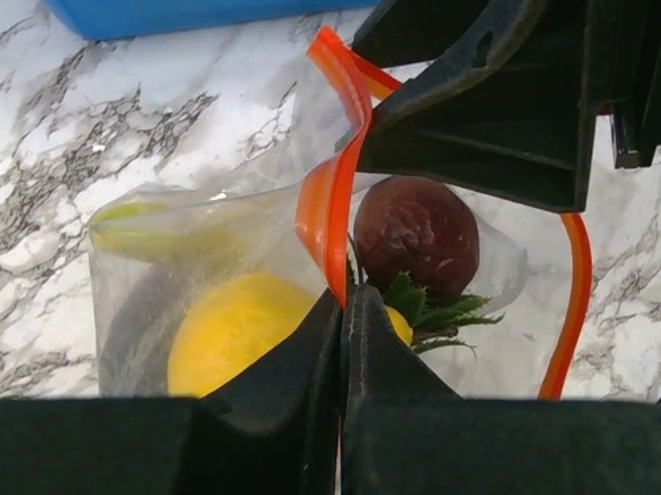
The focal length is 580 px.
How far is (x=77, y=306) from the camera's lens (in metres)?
0.384

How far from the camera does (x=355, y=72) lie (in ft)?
0.624

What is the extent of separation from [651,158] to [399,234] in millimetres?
118

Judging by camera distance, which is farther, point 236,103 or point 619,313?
point 236,103

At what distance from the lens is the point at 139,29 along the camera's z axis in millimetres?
428

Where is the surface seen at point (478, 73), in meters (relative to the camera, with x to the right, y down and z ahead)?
(0.035, -0.041, 0.130)

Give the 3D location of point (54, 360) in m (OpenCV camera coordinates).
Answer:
(-0.171, 0.070, 0.374)

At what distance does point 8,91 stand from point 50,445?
0.464 metres

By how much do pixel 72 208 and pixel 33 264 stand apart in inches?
1.71

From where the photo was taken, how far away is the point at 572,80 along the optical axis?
0.136 metres

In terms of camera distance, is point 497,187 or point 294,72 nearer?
point 497,187

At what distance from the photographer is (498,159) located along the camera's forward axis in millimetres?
174

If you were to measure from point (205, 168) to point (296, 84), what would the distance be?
95 mm

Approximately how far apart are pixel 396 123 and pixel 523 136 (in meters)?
0.037

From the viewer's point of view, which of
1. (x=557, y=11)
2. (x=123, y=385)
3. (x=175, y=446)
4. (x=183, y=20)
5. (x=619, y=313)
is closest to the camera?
(x=175, y=446)

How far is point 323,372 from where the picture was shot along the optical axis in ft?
0.295

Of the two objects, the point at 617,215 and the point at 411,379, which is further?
the point at 617,215

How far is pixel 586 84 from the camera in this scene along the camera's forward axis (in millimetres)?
123

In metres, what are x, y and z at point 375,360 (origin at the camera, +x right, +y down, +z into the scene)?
(0.008, 0.018, 0.094)

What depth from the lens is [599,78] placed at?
0.119m

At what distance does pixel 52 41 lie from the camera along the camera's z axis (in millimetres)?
440

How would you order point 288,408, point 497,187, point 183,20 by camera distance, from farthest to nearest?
1. point 183,20
2. point 497,187
3. point 288,408

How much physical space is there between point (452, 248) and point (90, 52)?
333 millimetres
